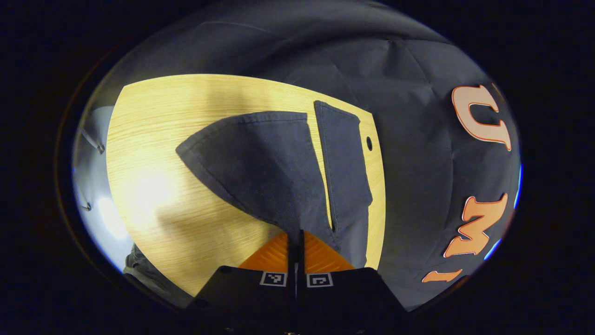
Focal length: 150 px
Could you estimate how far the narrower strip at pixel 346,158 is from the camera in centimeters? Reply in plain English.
Measured from the camera, the narrower strip at pixel 346,158 is 38.9cm away.

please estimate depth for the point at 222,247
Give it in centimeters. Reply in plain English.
Along the camera's viewing axis, the point at 222,247 is 15.8cm out.

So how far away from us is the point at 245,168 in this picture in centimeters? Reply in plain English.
In this image, the depth of the point at 245,168 is roughly 19.2cm.

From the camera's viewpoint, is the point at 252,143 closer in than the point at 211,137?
Nope

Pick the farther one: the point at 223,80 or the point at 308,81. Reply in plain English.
Of the point at 223,80 and the point at 308,81, the more remote from the camera is the point at 308,81.

